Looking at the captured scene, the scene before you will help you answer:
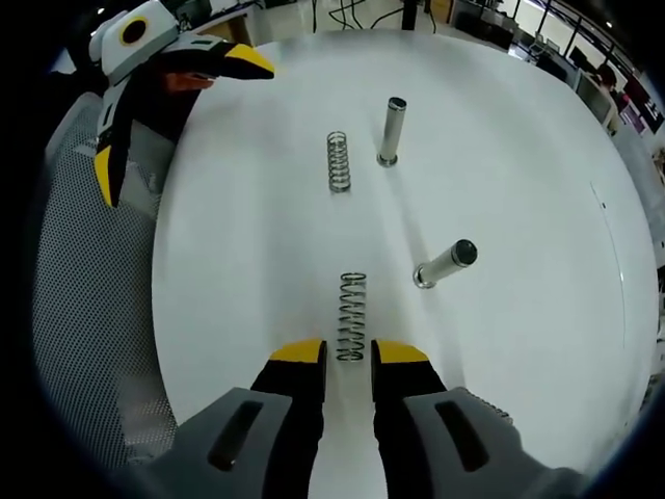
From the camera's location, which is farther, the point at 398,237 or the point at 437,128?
the point at 437,128

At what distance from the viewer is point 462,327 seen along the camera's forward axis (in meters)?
0.117

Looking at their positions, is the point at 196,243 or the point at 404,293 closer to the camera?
the point at 404,293

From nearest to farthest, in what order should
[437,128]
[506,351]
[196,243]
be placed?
[506,351]
[196,243]
[437,128]

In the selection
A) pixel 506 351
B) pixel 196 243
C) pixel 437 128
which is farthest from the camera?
pixel 437 128

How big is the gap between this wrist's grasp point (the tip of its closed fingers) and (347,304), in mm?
27

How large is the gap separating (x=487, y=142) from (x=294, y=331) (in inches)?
9.41

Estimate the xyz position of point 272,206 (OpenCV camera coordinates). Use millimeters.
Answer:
(-50, -28, 153)

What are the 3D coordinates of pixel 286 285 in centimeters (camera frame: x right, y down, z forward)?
(-3.4, 2.5, 13.3)

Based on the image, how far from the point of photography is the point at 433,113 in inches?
7.18

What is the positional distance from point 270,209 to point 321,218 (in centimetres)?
3.9

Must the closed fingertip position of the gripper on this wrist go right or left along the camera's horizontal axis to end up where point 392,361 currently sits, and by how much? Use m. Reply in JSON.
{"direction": "right", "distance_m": 0.018}

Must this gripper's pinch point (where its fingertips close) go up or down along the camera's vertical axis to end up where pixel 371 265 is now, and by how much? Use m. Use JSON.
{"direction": "up", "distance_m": 0.049}

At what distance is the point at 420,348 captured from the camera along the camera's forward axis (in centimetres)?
11.6

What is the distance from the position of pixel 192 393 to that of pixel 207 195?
0.536ft

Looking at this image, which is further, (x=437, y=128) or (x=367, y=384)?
(x=437, y=128)

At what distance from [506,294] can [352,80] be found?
267 mm

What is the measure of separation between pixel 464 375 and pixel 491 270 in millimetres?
74

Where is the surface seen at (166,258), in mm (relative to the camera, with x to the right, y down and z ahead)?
(-150, 11, 146)

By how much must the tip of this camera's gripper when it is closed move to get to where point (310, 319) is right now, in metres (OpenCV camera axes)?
(-0.022, -0.017, 0.000)

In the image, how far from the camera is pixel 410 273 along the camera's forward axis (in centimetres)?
13.2

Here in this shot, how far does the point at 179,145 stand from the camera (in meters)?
0.195

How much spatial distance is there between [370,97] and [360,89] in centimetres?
1.9

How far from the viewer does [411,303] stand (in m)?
0.125

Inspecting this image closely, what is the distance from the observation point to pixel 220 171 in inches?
6.70

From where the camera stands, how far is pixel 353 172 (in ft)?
0.522

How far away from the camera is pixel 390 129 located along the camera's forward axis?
0.130 m
